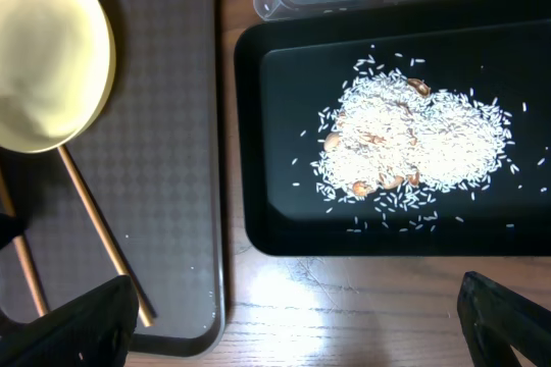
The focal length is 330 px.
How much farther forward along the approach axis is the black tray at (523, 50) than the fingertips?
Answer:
Roughly 0.207 m
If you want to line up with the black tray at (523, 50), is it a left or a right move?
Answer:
Right
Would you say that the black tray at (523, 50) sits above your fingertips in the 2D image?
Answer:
Yes
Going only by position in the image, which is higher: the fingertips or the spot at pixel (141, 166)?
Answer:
The spot at pixel (141, 166)
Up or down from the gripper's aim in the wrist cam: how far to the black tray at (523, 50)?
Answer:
0.058 m up
